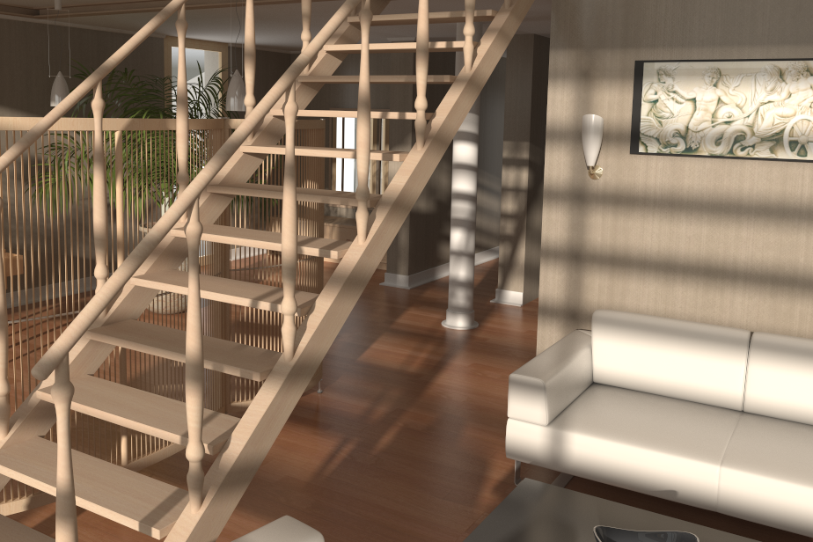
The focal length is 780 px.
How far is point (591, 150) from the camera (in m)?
4.12
